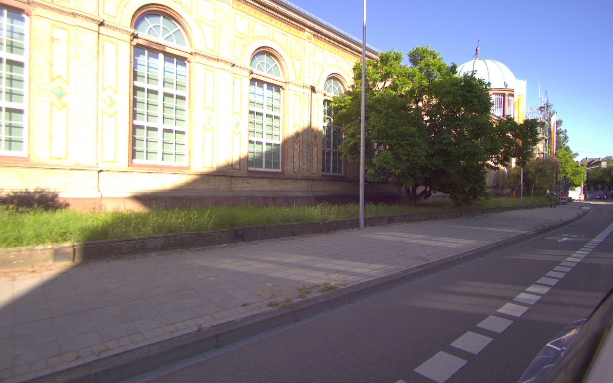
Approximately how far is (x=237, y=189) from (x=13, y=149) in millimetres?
7449

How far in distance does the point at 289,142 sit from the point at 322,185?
3.20 metres

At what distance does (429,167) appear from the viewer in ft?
47.1

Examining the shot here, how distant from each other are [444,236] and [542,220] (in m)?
9.32

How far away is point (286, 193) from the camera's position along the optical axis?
625 inches

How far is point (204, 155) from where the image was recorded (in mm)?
13088

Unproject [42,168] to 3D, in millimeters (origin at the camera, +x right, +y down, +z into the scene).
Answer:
(-7829, -550, 9559)

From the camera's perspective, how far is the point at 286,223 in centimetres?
857

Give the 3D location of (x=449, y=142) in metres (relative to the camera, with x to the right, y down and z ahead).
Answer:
(6.20, -1.85, 13.37)

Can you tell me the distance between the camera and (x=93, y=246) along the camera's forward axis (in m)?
5.54

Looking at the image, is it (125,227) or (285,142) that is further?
(285,142)

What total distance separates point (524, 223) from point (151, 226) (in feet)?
47.6

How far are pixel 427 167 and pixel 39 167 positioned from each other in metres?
14.5

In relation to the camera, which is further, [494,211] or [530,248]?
[494,211]

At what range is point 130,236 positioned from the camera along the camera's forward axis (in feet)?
19.7

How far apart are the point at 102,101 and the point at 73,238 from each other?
685 centimetres

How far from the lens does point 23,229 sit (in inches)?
204

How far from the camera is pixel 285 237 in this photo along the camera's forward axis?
824 cm

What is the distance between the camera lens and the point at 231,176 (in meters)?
13.9

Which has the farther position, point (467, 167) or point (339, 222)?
point (467, 167)

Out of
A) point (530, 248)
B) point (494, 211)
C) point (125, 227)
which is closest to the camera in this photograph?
point (125, 227)

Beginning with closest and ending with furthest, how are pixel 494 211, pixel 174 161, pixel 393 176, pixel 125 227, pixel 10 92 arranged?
pixel 125 227
pixel 10 92
pixel 174 161
pixel 393 176
pixel 494 211

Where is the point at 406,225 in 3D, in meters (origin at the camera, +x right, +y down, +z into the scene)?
(3.69, 1.30, 11.22)
